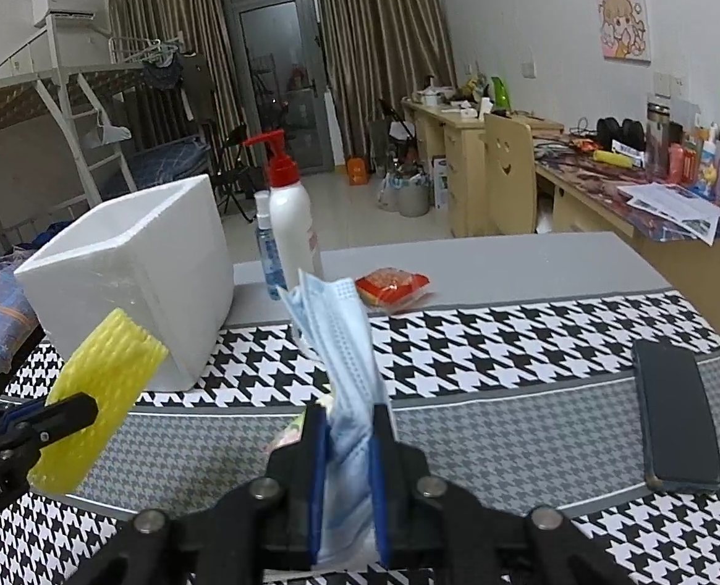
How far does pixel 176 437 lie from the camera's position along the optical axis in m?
0.28

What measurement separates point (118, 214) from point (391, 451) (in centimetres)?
44.7

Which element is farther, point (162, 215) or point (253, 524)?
point (162, 215)

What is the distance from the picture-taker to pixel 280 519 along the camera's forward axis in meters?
0.07

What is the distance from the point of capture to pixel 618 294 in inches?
14.71

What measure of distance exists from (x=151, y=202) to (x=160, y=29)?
392.7 centimetres

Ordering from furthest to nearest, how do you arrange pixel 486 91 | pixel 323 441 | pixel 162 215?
pixel 486 91 > pixel 162 215 > pixel 323 441

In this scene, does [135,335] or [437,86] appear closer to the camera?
[135,335]

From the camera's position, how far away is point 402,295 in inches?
15.22

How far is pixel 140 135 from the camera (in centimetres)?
329.9

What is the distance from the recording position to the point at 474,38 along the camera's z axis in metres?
2.40

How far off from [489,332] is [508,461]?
0.479 feet

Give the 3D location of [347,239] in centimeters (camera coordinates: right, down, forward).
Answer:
(-7.6, -32.8, 235.6)

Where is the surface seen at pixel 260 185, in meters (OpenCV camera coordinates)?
(-0.922, -1.017, 3.376)

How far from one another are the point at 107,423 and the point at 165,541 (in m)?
0.16

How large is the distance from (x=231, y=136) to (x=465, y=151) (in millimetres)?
1746

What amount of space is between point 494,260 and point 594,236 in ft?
0.65

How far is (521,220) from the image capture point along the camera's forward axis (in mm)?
1060

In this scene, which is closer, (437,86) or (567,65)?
(567,65)

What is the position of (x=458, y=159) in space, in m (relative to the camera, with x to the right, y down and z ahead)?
(0.491, -0.662, 1.759)

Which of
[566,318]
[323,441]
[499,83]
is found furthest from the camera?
[499,83]

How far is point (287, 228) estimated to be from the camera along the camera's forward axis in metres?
0.33

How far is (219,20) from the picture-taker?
2.79 meters
